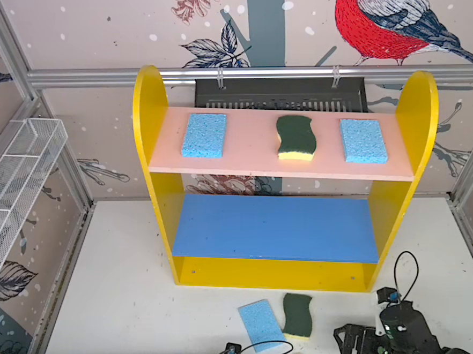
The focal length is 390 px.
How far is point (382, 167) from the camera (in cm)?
72.2
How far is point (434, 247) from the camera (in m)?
1.114
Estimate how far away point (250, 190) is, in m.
1.257
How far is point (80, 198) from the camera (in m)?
1.235
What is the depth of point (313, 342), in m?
0.924
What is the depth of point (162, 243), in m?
0.901
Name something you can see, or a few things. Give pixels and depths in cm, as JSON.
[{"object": "yellow shelf unit", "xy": [296, 240], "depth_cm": 95.0}]
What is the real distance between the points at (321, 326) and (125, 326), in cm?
48.2
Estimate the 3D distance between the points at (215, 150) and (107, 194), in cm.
66.3
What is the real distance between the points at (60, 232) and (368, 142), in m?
0.934
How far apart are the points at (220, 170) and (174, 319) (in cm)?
44.0
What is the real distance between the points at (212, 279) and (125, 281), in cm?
23.2
